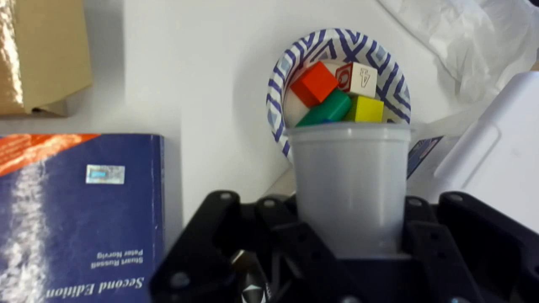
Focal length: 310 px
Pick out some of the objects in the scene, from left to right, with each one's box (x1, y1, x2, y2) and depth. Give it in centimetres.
- brown cardboard box: [0, 0, 92, 116], 20.2 cm
- blue book: [0, 134, 163, 303], 22.2 cm
- patterned paper bowl: [266, 29, 411, 162], 30.6 cm
- white plastic container: [289, 123, 411, 258], 11.4 cm
- red block: [290, 61, 339, 108], 29.2 cm
- green block: [296, 89, 352, 127], 29.6 cm
- white letter block: [335, 62, 377, 98], 29.7 cm
- yellow block: [344, 96, 384, 122], 30.6 cm
- white plastic bag: [378, 0, 539, 103], 35.6 cm
- white plastic container: [408, 72, 539, 233], 23.7 cm

